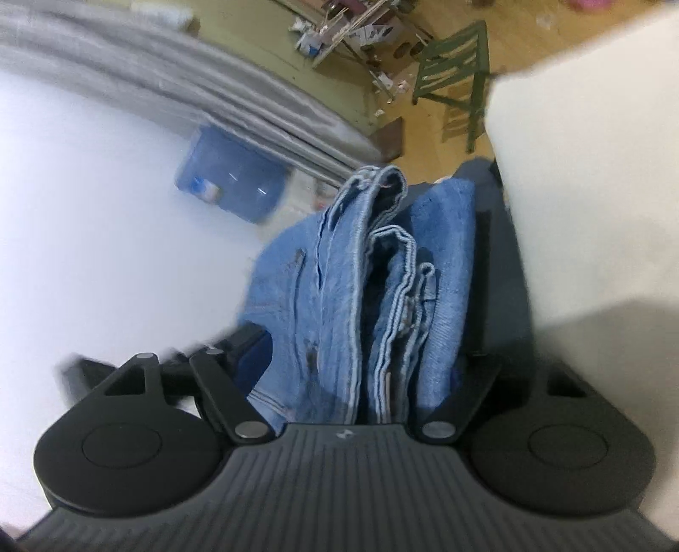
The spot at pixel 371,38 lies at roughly 1.639 m from the camera.
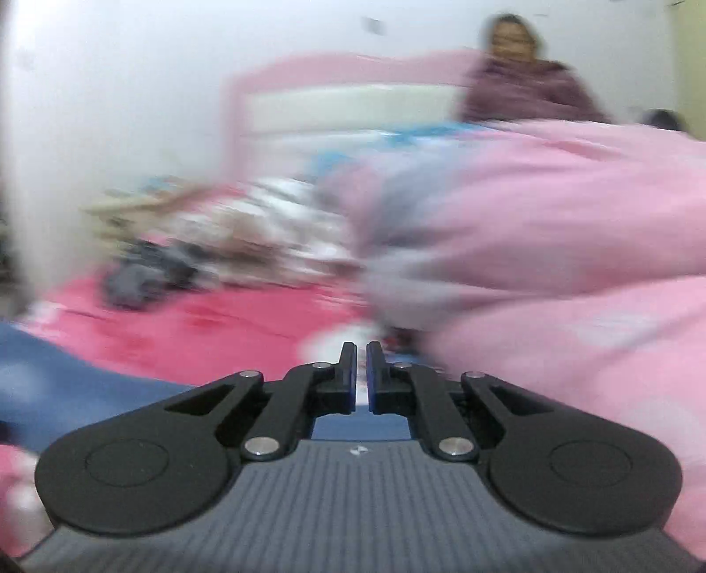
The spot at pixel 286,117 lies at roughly 1.210 m from the camera.
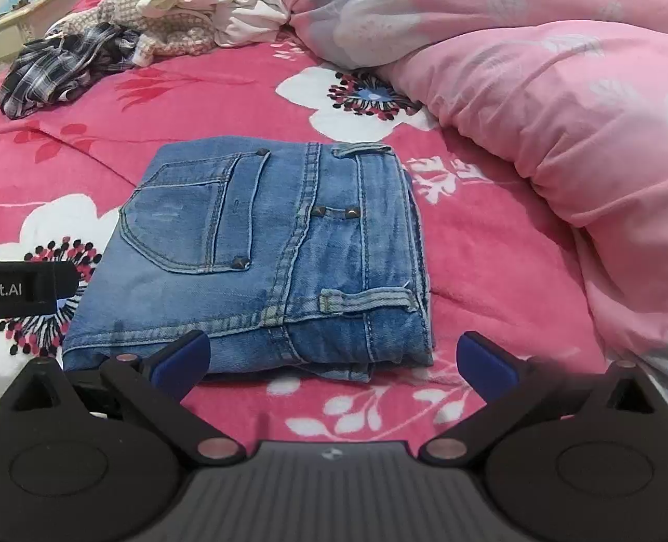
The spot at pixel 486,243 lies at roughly 0.308 m from the camera.
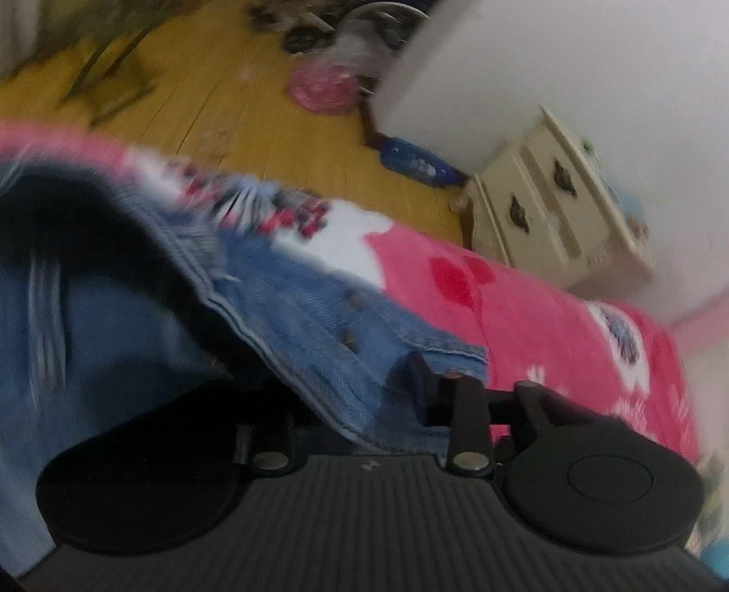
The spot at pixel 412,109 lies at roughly 1.159 m from the camera.
